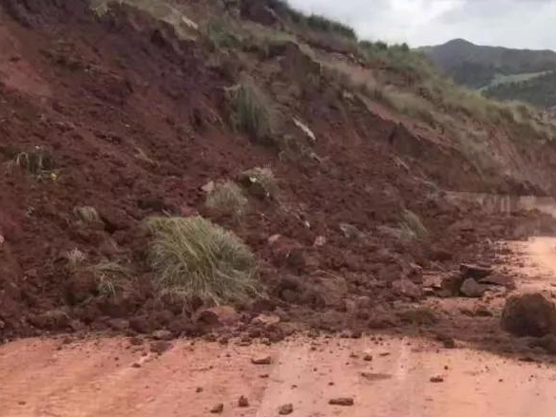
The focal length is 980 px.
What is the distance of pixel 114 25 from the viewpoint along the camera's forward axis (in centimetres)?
1954

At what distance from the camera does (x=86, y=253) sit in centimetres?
1042

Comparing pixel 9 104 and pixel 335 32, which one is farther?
pixel 335 32

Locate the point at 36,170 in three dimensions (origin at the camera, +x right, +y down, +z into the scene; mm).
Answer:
(-2807, -443, 11516)

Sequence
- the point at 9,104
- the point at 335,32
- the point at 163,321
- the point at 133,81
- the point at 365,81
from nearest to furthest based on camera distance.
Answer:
the point at 163,321 < the point at 9,104 < the point at 133,81 < the point at 365,81 < the point at 335,32

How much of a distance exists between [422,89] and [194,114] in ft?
98.8

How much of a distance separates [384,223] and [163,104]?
17.5ft

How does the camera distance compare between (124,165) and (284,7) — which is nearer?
(124,165)

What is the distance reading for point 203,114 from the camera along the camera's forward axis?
19.4 meters

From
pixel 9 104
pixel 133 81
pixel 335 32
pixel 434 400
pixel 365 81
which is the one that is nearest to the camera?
pixel 434 400

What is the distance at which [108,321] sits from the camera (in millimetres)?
9516

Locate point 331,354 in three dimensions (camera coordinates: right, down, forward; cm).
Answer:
(48, 132, 877)

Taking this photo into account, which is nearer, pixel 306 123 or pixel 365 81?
pixel 306 123

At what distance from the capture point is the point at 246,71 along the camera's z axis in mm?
26442

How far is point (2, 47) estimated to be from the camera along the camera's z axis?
15067mm

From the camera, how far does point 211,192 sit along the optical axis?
553 inches

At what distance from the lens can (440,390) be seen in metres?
7.50

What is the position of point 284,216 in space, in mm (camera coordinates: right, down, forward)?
(108, 120, 15486)

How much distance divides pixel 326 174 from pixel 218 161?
6.38m

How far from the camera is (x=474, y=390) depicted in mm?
7548

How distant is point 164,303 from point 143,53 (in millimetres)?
10431

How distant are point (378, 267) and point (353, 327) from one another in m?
4.41

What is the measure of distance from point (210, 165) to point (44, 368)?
829cm
